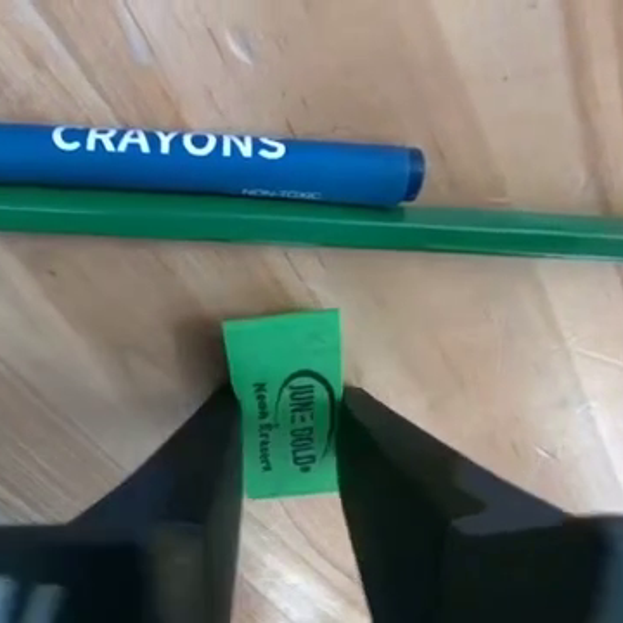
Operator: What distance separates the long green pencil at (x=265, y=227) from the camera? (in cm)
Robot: 8.0 cm.
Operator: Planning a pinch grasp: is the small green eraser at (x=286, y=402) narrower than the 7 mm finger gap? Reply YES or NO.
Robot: NO.
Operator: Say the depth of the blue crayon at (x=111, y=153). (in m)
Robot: 0.073 m.
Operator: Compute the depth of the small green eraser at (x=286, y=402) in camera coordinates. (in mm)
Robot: 95 mm.
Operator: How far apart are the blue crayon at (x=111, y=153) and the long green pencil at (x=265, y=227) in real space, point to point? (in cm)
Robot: 2.3 cm.
